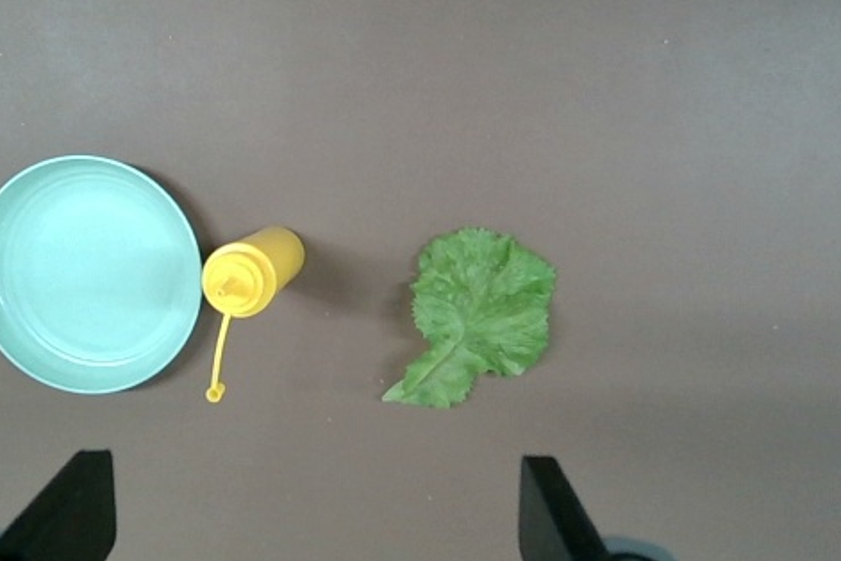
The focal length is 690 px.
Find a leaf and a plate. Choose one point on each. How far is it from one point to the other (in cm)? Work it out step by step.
Leaf: pixel (484, 288), depth ≈ 55.5 cm
Plate: pixel (84, 251), depth ≈ 58.2 cm
Gap across the image ≈ 33.4 cm
Depth gap = 58.2 − 55.5 = 2.7 cm
Straight-line distance = √(gap across the image² + depth gap²) = √(33.4² + 2.7²) = 33.5 cm
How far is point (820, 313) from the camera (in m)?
0.55
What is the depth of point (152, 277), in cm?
57.8
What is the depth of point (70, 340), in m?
0.59
